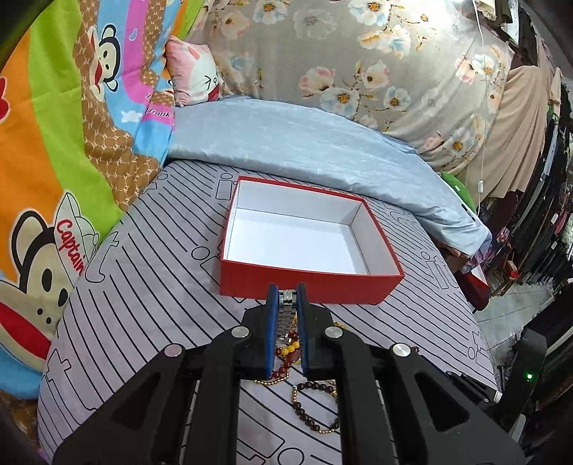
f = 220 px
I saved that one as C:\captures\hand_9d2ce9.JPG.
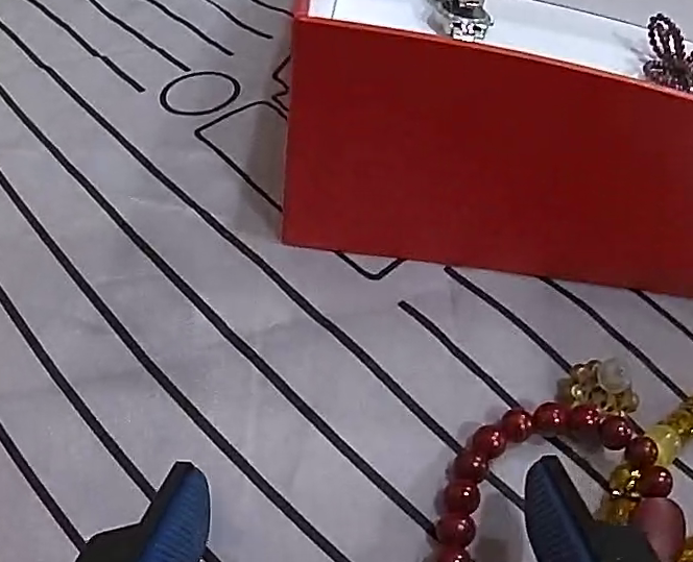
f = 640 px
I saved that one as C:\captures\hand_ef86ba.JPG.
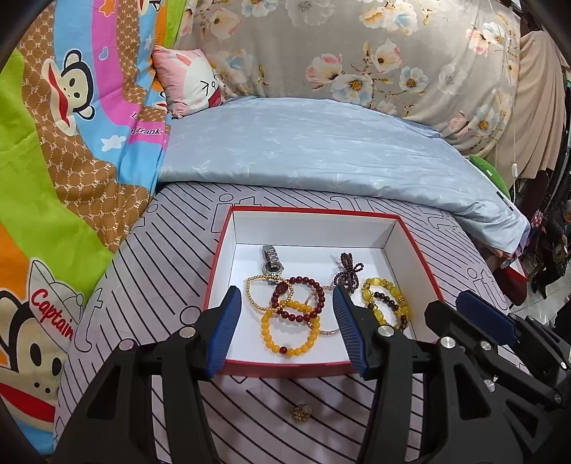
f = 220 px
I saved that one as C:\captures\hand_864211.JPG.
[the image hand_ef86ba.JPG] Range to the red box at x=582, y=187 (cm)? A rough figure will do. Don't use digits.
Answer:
Fourteen centimetres.
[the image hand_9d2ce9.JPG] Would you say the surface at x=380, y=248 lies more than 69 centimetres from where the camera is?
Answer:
No.
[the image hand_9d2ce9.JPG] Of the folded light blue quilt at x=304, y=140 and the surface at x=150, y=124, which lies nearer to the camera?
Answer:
The surface at x=150, y=124.
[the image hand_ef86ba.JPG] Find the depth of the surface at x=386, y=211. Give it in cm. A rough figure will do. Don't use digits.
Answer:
Fifteen centimetres.
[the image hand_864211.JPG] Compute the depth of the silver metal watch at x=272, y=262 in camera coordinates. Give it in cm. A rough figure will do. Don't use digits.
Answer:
Twenty-six centimetres.
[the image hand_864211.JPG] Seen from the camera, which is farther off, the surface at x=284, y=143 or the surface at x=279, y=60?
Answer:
The surface at x=279, y=60.
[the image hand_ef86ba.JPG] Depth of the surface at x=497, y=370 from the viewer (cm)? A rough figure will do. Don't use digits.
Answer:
Fifteen centimetres.
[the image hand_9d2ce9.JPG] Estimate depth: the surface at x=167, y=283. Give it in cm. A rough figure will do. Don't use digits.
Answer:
Twenty-four centimetres.
